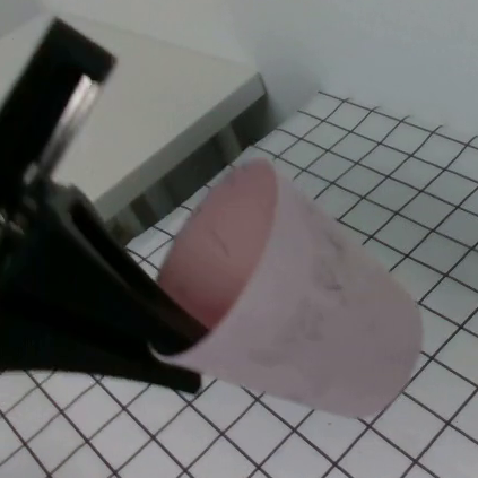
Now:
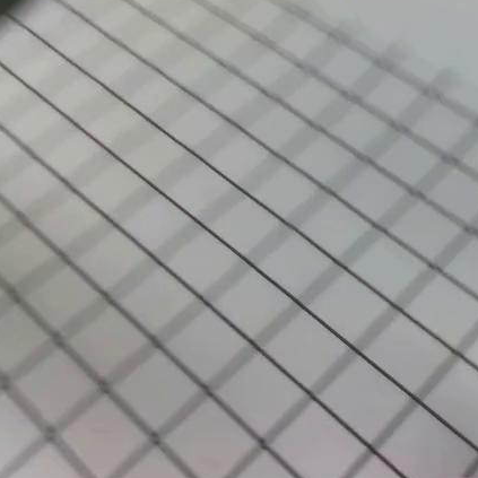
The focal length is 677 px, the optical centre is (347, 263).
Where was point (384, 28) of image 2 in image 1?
out of view
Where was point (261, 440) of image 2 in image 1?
[445, 417]
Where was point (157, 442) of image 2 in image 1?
[369, 427]
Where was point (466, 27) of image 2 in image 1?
out of view
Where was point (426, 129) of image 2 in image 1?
out of view
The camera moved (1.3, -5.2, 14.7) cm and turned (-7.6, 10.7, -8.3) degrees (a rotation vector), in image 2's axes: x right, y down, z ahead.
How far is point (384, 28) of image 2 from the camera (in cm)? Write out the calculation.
Match in image 1: out of view, so can't triangulate
Depth ≈ 54.1 cm
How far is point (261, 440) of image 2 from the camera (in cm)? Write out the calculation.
Match in image 1: (445, 417)
Lens distortion: small
Without the rotation = (445, 417) rotated by (7.6, -10.7, 8.3) degrees = (301, 327)
Shift in y = 327 - 440 = -113 px
Pixels from centre = 327 - 263 = 64 px
Depth = (focal length × move down - pixels from centre × move ahead) / shift = (677 × (-5.2) - 64 × 14.7) / (-113) = (-3520.4 - 940.8) / (-113) = -4461.2 / (-113) = 39.5 cm
